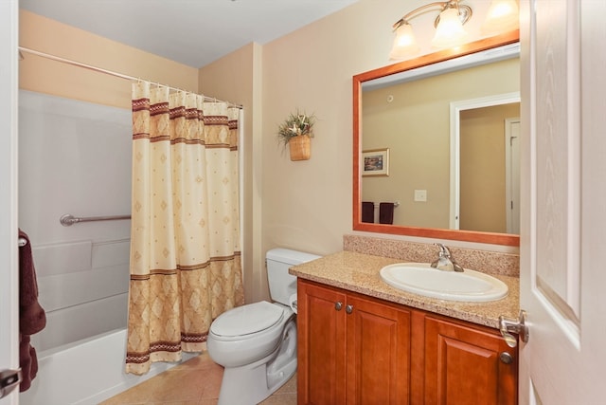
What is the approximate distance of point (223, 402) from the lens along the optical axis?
1540 mm

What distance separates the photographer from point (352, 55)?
1755mm

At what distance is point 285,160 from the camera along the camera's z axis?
212cm

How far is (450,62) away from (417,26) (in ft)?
0.97

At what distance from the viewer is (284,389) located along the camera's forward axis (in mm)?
1738

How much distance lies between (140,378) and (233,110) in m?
1.98

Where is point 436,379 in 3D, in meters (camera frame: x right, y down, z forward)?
(0.47, 0.63, 0.99)

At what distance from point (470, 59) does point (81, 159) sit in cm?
258

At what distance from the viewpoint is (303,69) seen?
6.56 feet

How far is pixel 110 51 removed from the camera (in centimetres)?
219

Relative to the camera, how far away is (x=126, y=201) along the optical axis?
230 centimetres

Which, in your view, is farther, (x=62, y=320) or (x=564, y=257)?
(x=62, y=320)

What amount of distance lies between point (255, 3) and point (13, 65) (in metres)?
1.58

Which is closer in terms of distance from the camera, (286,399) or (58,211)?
(286,399)

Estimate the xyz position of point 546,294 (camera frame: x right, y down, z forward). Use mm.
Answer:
(467, 176, 533)

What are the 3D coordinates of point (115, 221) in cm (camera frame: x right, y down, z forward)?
(-151, 15, 224)

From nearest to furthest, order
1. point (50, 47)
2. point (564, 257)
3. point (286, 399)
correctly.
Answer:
1. point (564, 257)
2. point (286, 399)
3. point (50, 47)

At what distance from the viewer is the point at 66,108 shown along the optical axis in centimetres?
197

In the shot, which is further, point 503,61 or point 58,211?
point 58,211

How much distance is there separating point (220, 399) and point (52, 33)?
264 cm

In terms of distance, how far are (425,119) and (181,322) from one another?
203cm

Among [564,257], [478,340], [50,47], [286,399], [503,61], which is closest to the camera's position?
[564,257]

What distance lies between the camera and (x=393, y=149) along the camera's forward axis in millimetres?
1635
